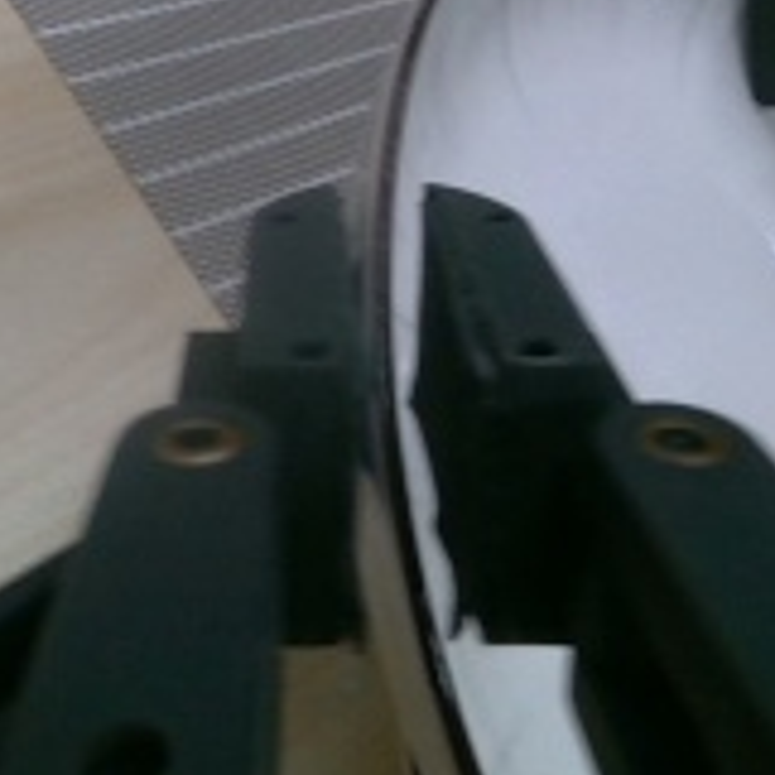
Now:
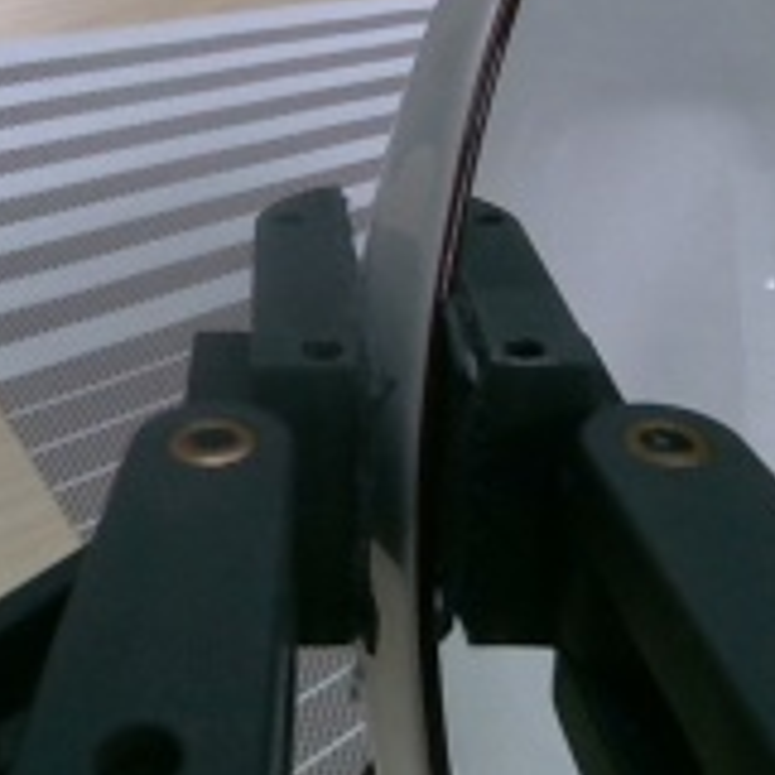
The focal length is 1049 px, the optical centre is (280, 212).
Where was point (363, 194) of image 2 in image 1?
out of view
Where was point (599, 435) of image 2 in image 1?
on the gripper
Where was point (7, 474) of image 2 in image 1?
out of view
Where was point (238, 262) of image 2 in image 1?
out of view
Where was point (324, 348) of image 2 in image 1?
on the gripper
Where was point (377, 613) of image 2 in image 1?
on the gripper
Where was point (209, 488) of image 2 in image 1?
on the gripper
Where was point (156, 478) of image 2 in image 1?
on the gripper
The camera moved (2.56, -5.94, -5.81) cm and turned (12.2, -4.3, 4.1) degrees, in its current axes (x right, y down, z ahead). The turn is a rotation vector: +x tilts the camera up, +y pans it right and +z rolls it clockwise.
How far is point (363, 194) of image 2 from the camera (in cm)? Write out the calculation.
Same point in image 1: out of view, so can't triangulate
Depth by eye: about 40.7 cm
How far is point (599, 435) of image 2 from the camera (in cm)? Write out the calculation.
Same point in image 1: it moves with the camera, so can't triangulate
Depth by eye: about 7.0 cm
